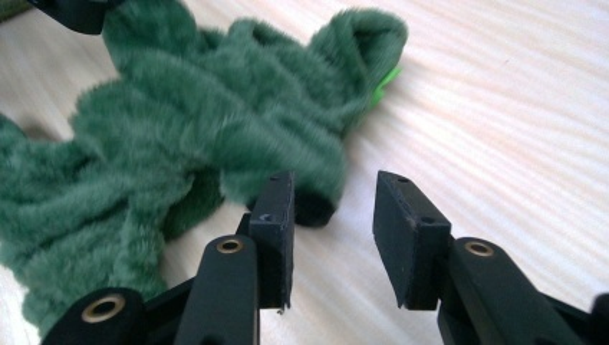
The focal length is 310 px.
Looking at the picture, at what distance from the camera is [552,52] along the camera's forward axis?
213 mm

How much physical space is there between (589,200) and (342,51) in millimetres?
151

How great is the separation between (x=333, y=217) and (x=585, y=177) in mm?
138

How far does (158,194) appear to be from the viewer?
0.148 m

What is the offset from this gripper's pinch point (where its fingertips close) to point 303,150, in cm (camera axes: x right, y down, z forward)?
(-0.9, -1.5, 1.2)

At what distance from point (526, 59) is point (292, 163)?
0.194m

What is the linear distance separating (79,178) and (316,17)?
0.651 feet

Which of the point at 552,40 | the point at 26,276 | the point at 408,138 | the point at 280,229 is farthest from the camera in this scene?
the point at 552,40

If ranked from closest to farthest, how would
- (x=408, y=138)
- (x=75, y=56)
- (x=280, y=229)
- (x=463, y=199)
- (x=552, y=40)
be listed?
(x=280, y=229) < (x=463, y=199) < (x=408, y=138) < (x=552, y=40) < (x=75, y=56)

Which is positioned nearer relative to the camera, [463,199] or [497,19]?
[463,199]

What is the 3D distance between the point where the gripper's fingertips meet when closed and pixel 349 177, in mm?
68

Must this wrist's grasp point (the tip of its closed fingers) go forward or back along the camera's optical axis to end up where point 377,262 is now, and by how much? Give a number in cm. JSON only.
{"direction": "forward", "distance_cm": 4.2}

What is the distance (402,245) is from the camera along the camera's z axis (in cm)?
7.6

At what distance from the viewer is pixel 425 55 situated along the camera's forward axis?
0.220m

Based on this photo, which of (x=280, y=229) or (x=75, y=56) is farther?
(x=75, y=56)

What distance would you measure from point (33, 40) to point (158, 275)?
9.86 inches

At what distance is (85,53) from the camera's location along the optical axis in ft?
0.813

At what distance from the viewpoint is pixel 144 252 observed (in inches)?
5.60

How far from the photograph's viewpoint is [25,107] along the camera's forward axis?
0.224 metres

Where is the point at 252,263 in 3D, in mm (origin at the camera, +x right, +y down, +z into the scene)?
(-10, 18, 60)

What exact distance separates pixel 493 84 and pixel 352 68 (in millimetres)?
102

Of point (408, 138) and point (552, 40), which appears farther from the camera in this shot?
point (552, 40)

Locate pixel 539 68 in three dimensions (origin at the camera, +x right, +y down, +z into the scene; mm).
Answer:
(157, -69, 207)

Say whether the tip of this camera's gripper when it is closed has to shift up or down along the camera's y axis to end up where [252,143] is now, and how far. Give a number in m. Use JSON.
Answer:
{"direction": "up", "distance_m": 0.019}

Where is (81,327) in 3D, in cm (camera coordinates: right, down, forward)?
(-3.5, 2.4, 4.8)

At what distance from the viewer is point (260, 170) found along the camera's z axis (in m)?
0.135

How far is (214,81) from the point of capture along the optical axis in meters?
0.151
